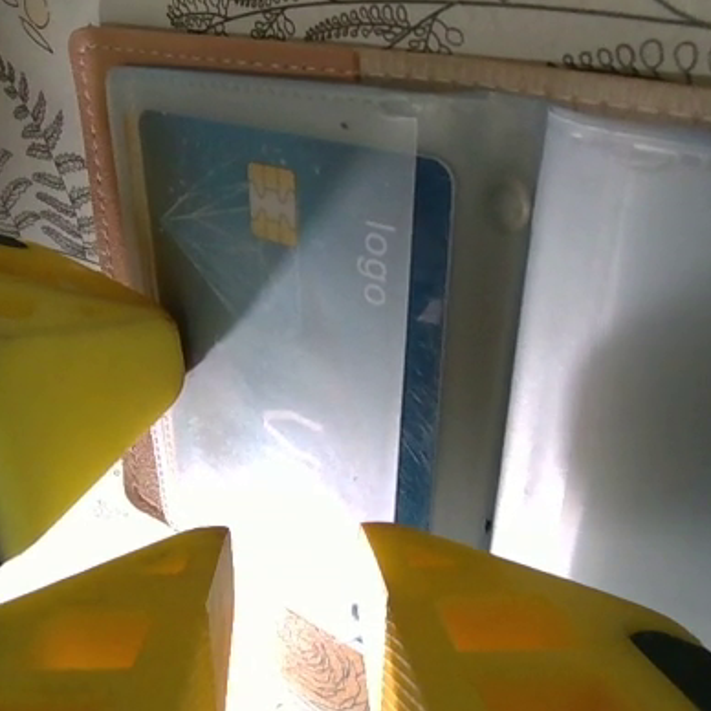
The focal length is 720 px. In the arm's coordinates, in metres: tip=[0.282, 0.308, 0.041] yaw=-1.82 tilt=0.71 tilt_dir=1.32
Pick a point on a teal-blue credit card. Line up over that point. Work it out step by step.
Teal-blue credit card: pixel (301, 323)
Where the gripper would land: (376, 483)
Offset right in the picture ~ -0.013 m
Offset up in the picture ~ 0.023 m
Picture right, in the arm's axes = (cos(yaw), sin(yaw)) = (cos(-1.82), sin(-1.82)) = (-0.247, -0.969)
Picture up, in the arm's axes = (-sin(yaw), cos(yaw)) = (0.969, -0.247)
Move = offset right * picture right + offset up * picture up = -0.013 * (-0.247, -0.969) + 0.023 * (0.969, -0.247) = (0.025, 0.007) m
Goal = tip + move = (0.282, 0.308) + (0.025, 0.007) = (0.307, 0.315) m
Length of the move = sqrt(0.025**2 + 0.007**2) = 0.026 m
Lined up before moving (within 0.02 m)? 0.026 >= 0.02, so no
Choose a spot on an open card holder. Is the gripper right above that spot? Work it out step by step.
Open card holder: pixel (248, 52)
Where the gripper would land: (376, 483)
Offset right in the picture ~ -0.028 m
Offset up in the picture ~ 0.059 m
Picture right, in the arm's axes = (cos(yaw), sin(yaw)) = (cos(-1.82), sin(-1.82)) = (-0.247, -0.969)
Picture up, in the arm's axes = (-sin(yaw), cos(yaw)) = (0.969, -0.247)
Move = offset right * picture right + offset up * picture up = -0.028 * (-0.247, -0.969) + 0.059 * (0.969, -0.247) = (0.064, 0.013) m
Goal = tip + move = (0.282, 0.308) + (0.064, 0.013) = (0.346, 0.321) m
Length of the move = sqrt(0.064**2 + 0.013**2) = 0.065 m
Lined up (within 0.02 m)? 0.065 >= 0.02, so no
